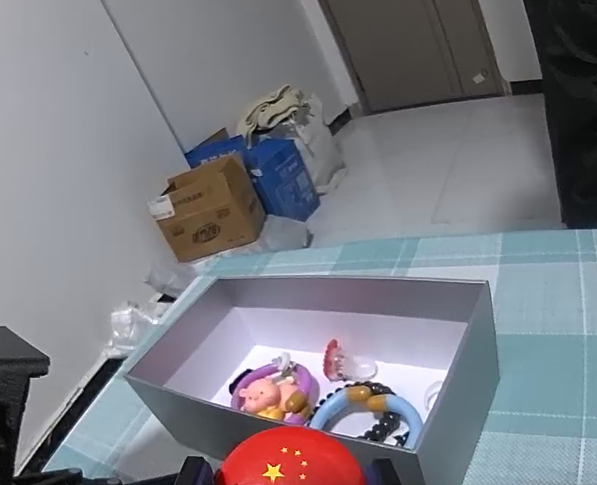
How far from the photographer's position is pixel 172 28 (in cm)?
147.2

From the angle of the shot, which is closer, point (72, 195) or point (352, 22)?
point (72, 195)

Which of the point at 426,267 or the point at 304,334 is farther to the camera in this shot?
the point at 426,267

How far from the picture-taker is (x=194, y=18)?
1.577 metres

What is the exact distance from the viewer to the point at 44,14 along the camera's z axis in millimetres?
1036

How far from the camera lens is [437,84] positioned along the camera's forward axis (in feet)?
7.680

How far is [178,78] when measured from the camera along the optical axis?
4.883 ft

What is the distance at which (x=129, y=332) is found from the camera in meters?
1.119

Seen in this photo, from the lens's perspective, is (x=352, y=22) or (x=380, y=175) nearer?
(x=380, y=175)

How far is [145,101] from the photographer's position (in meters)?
1.352

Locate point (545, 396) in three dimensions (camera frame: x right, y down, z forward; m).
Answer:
(0.125, 0.070, 0.190)

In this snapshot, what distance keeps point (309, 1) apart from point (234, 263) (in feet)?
7.647

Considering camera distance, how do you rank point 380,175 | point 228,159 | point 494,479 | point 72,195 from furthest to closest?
point 380,175 → point 228,159 → point 72,195 → point 494,479

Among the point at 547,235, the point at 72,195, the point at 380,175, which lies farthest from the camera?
the point at 380,175

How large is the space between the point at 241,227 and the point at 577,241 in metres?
1.018

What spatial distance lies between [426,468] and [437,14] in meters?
2.476

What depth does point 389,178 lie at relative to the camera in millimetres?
1643

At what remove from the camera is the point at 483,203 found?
1254mm

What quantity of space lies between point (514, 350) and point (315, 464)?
0.549 ft

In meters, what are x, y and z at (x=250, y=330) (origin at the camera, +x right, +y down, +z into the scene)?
(-0.034, 0.062, 0.311)

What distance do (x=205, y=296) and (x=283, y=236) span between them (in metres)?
1.015

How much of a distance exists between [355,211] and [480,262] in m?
1.191

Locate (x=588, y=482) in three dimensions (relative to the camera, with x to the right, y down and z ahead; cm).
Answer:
(12.6, 9.3, 14.0)
